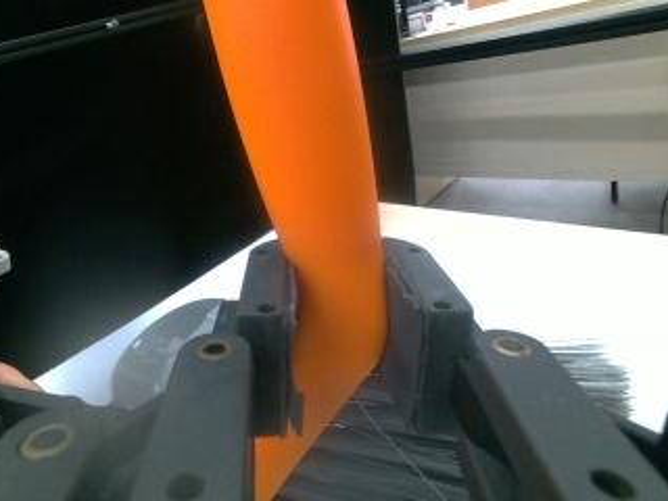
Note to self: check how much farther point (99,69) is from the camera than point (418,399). Around 94 centimetres.
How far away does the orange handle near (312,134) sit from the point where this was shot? Around 8 centimetres.
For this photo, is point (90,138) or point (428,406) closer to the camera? Point (428,406).
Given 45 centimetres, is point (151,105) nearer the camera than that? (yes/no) No.
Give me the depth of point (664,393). Around 26 centimetres.
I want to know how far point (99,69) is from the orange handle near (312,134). Around 117 centimetres.
